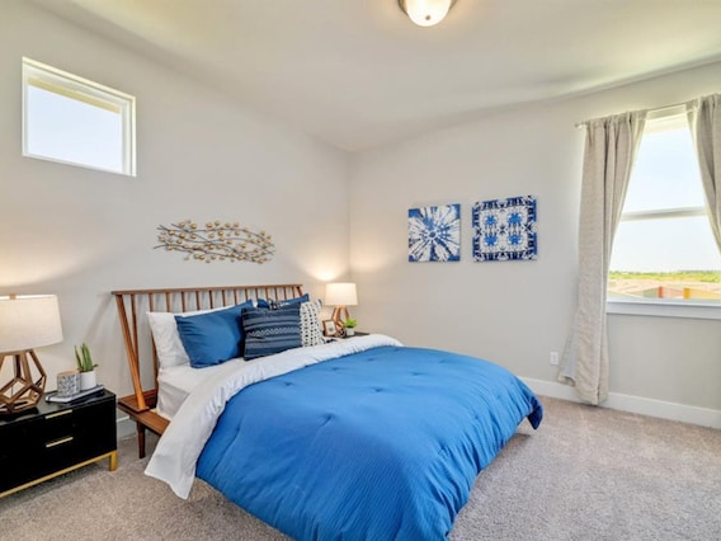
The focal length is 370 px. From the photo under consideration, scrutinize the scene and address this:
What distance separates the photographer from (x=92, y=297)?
8.64ft

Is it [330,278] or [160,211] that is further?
[330,278]

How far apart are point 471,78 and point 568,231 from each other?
5.28 ft

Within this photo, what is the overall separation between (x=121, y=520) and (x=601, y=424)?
3164 millimetres

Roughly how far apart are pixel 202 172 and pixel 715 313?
4277mm

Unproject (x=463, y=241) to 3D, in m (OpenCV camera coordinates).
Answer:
(1.12, -0.31, 3.91)

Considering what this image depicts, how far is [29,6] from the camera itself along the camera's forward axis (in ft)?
7.85

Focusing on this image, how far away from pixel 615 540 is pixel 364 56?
320 cm

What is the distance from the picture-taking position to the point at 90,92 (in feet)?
8.96

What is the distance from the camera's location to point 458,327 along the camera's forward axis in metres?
3.94

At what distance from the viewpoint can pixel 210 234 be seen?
3.33 meters

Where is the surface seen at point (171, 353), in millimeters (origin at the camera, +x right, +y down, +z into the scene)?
(-1329, 588, 2671)

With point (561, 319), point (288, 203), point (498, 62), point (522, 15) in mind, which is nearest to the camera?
point (522, 15)

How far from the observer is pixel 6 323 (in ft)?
6.32

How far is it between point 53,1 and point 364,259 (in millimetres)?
3432

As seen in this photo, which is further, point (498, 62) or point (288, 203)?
point (288, 203)

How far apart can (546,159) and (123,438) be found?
4197mm

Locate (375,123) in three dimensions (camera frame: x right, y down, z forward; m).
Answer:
(0.16, -1.57, 3.94)

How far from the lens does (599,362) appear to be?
304cm

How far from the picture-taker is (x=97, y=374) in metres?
2.66

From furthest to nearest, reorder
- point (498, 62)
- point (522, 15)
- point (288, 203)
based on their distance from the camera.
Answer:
point (288, 203) > point (498, 62) > point (522, 15)

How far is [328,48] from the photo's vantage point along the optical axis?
2.65m

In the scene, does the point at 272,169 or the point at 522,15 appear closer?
the point at 522,15
